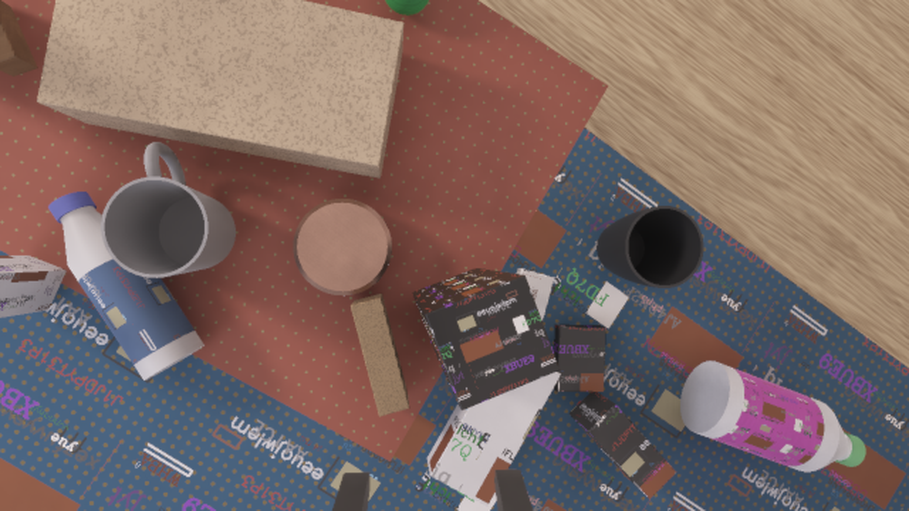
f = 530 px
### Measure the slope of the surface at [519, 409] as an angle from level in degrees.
0°

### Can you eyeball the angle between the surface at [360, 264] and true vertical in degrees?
90°

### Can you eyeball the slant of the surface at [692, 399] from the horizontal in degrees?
90°

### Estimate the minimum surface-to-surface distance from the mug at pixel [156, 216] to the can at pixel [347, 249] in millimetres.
55 mm

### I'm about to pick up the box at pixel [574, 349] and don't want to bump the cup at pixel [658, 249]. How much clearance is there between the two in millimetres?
50 mm

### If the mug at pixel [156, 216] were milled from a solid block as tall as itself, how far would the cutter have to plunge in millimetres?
83 mm

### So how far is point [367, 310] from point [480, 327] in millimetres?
155 mm

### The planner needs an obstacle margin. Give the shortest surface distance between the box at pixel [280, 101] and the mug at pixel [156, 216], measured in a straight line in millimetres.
11 mm

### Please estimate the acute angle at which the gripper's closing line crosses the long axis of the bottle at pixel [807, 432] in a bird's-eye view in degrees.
21°

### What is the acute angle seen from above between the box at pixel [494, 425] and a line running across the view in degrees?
60°

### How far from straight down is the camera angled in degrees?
7°

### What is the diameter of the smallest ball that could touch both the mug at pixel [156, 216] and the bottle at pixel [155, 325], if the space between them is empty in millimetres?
5 mm

